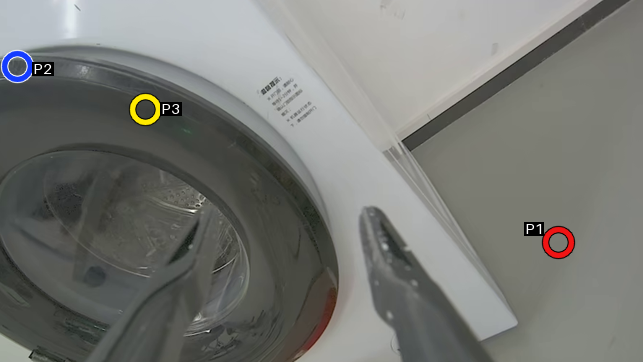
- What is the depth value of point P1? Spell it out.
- Six hundred thirty-six millimetres.
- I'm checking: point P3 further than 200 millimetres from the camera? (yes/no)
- Yes.
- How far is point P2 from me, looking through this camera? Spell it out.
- Two hundred fifty millimetres.
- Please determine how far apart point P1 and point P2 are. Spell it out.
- Seven hundred sixty-seven millimetres.
